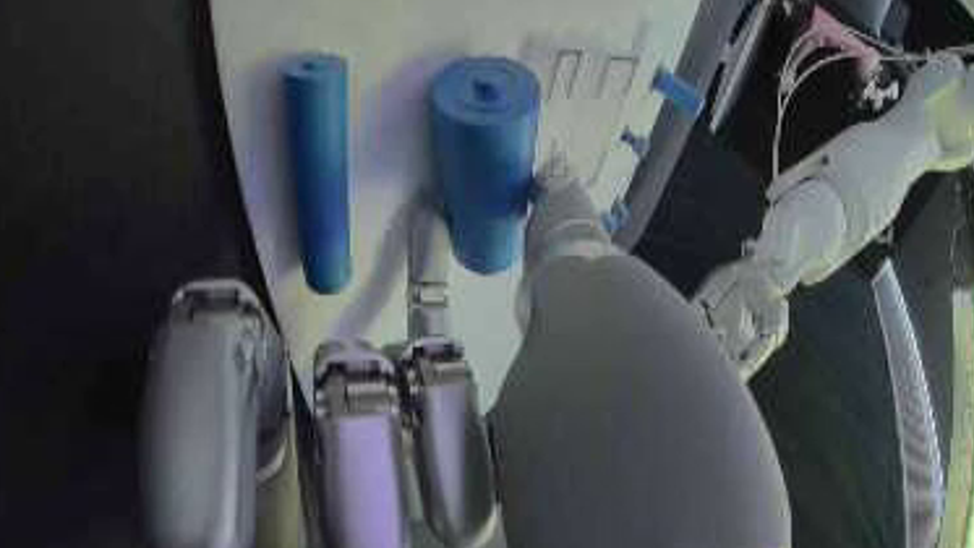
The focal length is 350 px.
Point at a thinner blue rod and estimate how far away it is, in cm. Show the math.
Location: (317, 165)
Endpoints: (314, 56), (314, 290)
Apparent size = 290 - 56 = 234 px
True size ≈ 5.0 cm
Distance from the camera = focal length · true size / apparent size = 350 · 5.0 / 234 = 7.5 cm
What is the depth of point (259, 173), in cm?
7.3
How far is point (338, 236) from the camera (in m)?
0.087
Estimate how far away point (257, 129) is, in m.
0.067
